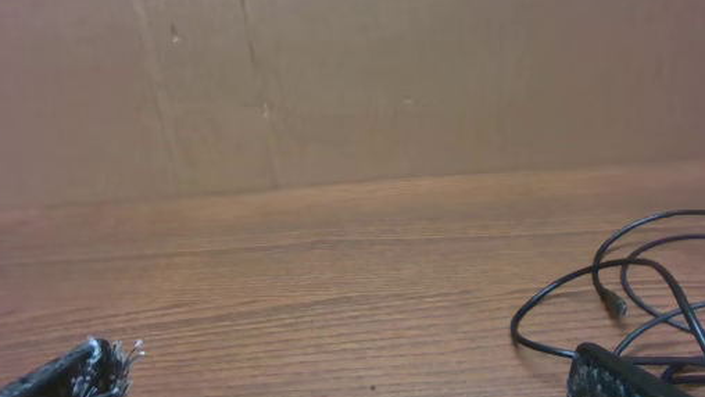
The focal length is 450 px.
Input: So how far away from us is the point at [551, 63] in this picture?
Output: 21.7 in
Input: What's the camera depth reading for the point at [454, 231]?
Output: 19.3 in
Input: Please tell me the depth of the point at [179, 229] as seen from the camera.
Output: 22.4 in
